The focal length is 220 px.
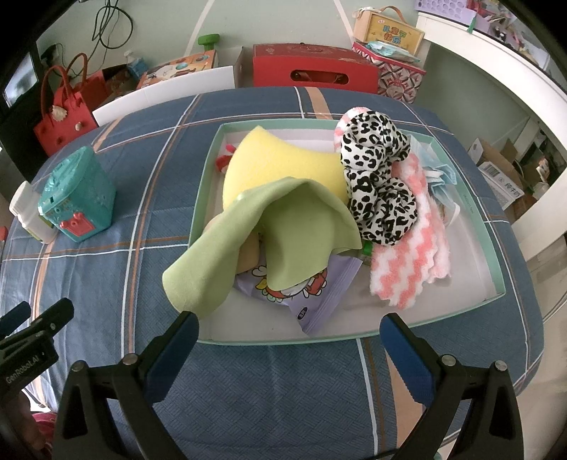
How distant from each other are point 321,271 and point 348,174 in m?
0.067

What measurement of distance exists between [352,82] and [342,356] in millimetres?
593

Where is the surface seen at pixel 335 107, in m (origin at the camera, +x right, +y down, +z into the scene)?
(0.080, -0.239, 0.302)

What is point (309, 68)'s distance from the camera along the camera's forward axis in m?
0.389

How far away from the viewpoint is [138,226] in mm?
188

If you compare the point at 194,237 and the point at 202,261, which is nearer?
the point at 202,261

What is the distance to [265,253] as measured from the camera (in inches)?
6.21

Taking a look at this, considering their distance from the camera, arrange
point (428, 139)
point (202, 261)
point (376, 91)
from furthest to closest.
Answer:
point (376, 91), point (428, 139), point (202, 261)

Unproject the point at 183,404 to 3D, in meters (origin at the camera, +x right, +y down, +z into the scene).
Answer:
(-0.079, 0.117, 0.121)

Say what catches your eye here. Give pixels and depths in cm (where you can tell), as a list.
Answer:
- shallow teal tray [492, 255]
- yellow sponge [284, 159]: 15.2 cm
- green cloth [284, 234]: 13.5 cm
- pink-and-white cloth [411, 258]: 14.0 cm
- leopard-print scrunchie [376, 177]: 12.9 cm
- purple packet [319, 297]: 14.0 cm

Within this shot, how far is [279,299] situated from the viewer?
0.140m

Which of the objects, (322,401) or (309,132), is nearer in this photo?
(322,401)

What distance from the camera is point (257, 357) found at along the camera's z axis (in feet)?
0.467

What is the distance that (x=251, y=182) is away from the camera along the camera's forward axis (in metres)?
0.156

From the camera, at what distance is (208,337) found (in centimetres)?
14.7

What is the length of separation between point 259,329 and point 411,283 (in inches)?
4.55

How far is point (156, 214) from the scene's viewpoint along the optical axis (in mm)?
195

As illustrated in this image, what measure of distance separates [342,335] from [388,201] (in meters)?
0.104
